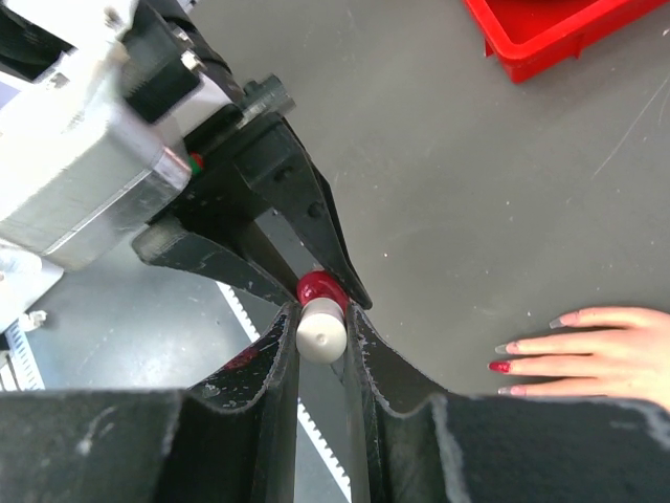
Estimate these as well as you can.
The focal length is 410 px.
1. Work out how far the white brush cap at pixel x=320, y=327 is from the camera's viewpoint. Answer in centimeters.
Roughly 12.3 cm
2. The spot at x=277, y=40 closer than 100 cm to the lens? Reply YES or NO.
YES
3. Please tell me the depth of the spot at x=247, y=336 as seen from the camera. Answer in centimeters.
Roughly 49.7 cm
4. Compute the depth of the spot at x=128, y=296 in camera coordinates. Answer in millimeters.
Roughly 578 mm
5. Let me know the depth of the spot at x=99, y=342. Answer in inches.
Roughly 23.0 in
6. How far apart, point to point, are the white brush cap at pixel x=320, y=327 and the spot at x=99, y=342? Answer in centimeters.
Roughly 57.9 cm
